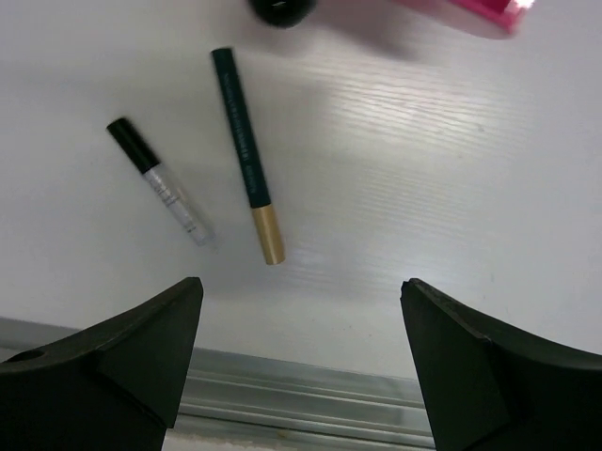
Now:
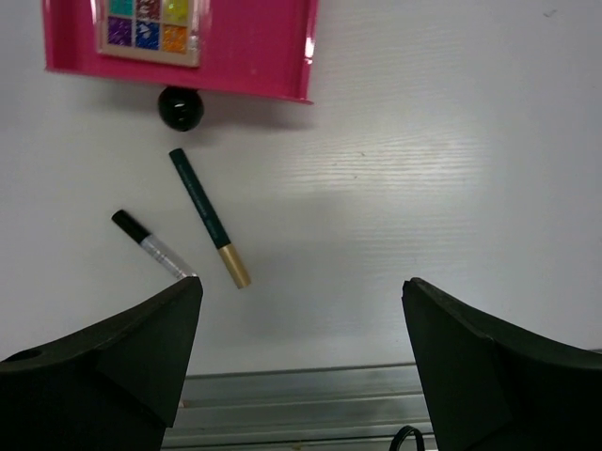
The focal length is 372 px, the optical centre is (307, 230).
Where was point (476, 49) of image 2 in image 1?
out of view
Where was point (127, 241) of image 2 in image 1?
[126, 167]
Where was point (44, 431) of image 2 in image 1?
on the gripper
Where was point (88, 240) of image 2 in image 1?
[68, 148]
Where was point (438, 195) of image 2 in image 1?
[552, 209]
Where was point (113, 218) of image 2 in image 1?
[109, 127]
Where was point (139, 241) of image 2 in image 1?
[143, 171]
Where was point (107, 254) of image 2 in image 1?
[93, 174]
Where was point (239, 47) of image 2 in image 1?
out of view
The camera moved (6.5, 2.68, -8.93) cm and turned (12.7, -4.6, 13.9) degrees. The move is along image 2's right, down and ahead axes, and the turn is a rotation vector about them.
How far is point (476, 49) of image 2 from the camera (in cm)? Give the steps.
In image 1: out of view, so can't triangulate
Depth by eye ≈ 30.5 cm
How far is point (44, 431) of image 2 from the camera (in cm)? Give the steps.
In image 1: it moves with the camera, so can't triangulate
Depth by eye ≈ 6.1 cm
